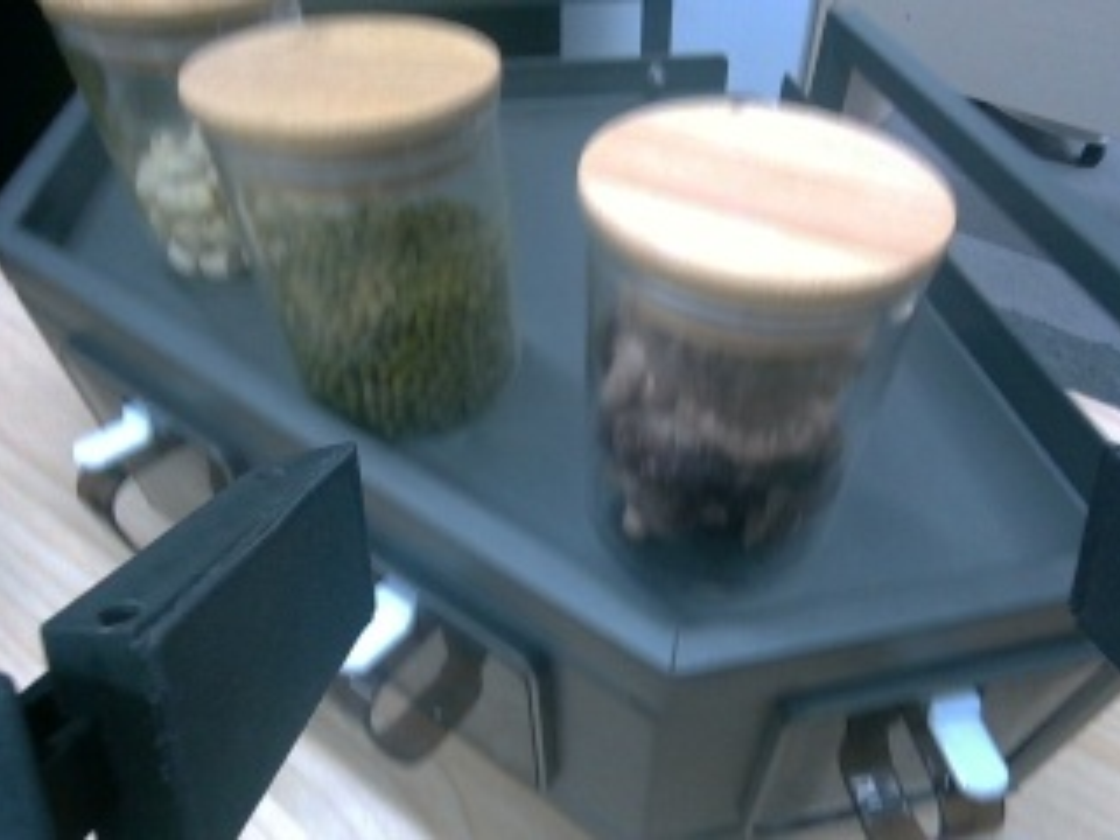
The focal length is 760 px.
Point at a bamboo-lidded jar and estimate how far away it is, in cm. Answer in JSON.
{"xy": [771, 218], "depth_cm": 12.4}
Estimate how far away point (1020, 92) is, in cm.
131.5
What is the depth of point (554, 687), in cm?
16.9
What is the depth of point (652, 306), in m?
0.12
